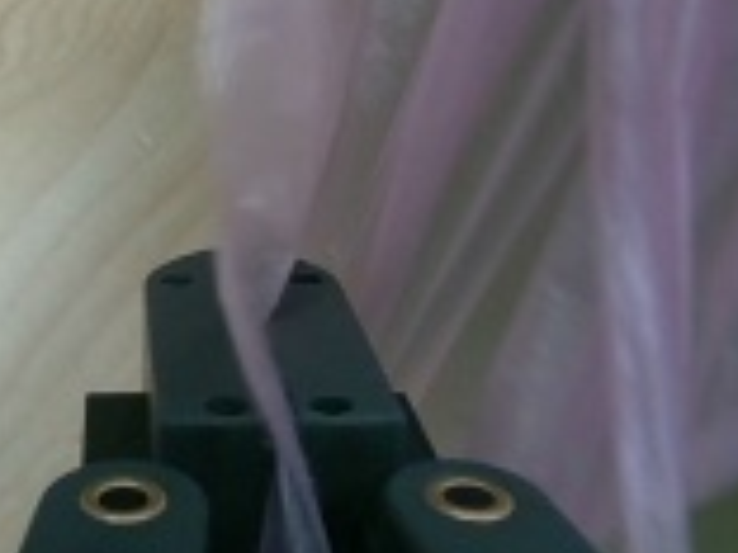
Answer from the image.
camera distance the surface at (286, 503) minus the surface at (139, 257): -14.5 cm.
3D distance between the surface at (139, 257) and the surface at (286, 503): 15.3 cm.
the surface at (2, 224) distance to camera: 21.9 cm.
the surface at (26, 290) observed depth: 21.1 cm.
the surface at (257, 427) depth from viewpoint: 8.4 cm.
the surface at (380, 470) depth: 8.6 cm.
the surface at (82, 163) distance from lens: 23.9 cm.
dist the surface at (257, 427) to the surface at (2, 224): 15.5 cm.
